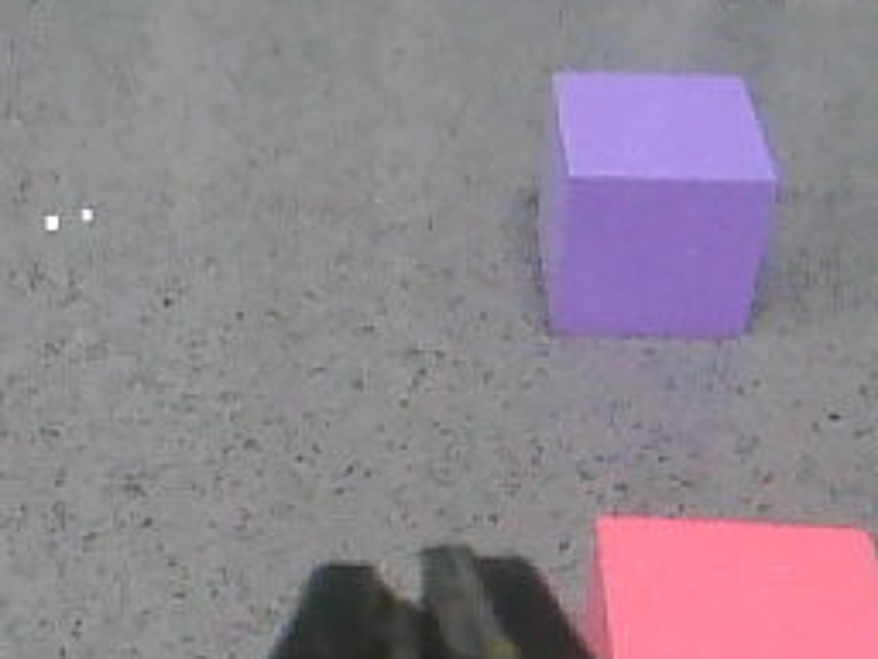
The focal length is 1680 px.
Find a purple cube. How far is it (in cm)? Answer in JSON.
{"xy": [660, 193], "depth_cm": 48.4}
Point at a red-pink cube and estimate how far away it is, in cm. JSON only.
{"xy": [742, 633], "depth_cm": 34.4}
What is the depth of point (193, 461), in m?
0.47
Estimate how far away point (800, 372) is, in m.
0.51
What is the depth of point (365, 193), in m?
0.57
